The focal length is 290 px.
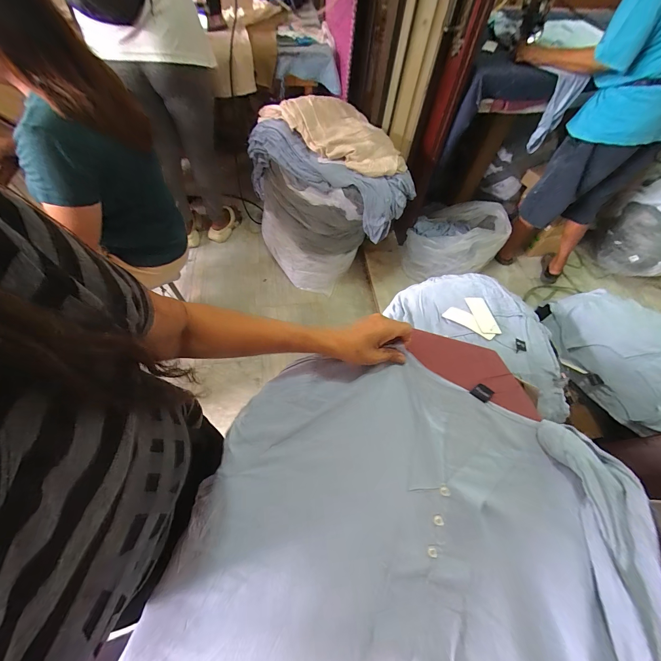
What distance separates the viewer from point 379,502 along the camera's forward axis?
0.349 metres

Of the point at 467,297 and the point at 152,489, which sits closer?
the point at 152,489

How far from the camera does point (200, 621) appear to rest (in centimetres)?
29.8

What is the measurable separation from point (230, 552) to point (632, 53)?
167.7 centimetres

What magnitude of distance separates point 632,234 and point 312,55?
6.184 ft

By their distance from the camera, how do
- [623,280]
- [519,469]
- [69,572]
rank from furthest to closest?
1. [623,280]
2. [519,469]
3. [69,572]

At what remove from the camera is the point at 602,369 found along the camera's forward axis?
68.5 centimetres

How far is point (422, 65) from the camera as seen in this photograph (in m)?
1.132

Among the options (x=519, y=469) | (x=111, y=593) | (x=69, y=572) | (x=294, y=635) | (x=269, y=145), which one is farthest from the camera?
(x=269, y=145)

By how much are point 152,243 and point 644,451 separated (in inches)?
50.37

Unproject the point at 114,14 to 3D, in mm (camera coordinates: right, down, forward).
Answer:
(-626, -917, 843)

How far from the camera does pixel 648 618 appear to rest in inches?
10.84

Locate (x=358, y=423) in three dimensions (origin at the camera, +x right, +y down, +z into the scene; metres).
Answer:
(0.039, 0.127, 0.395)

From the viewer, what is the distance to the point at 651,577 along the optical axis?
0.288m

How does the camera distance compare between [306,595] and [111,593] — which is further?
[306,595]

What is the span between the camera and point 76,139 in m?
0.621

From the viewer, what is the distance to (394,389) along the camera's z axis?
41.7 cm

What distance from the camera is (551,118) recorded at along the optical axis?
1.178 m

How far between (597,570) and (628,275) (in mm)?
2050

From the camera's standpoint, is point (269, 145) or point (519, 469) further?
point (269, 145)

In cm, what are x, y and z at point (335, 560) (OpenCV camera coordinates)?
(0.6, 25.5, 32.2)

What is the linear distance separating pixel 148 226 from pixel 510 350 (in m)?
1.035

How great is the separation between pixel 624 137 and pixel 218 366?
1.828m
